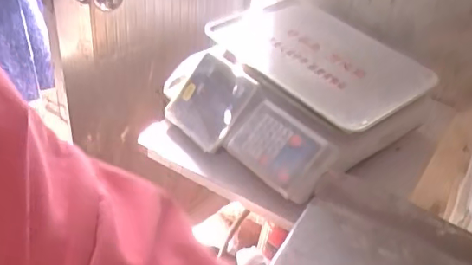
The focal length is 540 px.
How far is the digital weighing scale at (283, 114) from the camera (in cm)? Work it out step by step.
Edge pixels: (205, 25), (402, 137)
Actual span ≈ 36.2 cm
Span in pixels = √((402 - 205)² + (137 - 25)²) = 227 px
Distance = focal length × actual span / span in pixels = 540 × 36.2 / 227 = 86.1 cm
